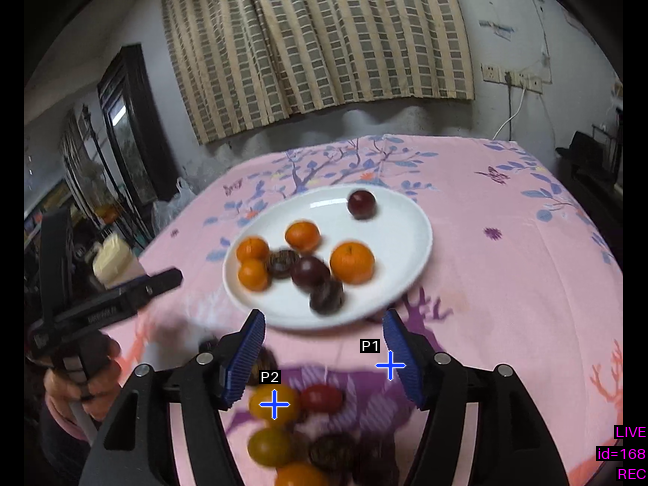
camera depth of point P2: 14.1 cm
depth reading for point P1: 17.1 cm
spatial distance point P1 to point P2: 9.8 cm
